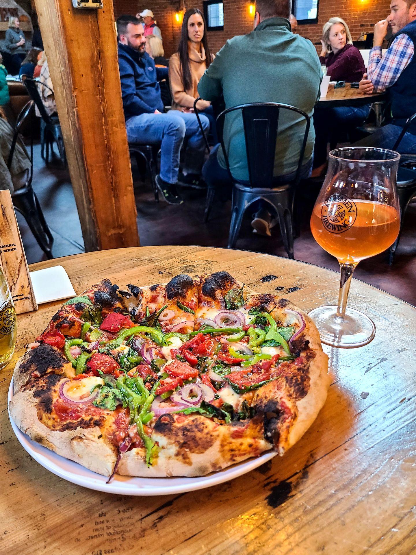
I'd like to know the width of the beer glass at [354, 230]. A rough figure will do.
About 0.09 m
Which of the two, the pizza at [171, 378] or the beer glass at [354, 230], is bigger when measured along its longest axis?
The pizza
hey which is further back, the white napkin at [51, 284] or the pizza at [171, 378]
The white napkin
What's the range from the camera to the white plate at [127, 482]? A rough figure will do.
About 0.46 m
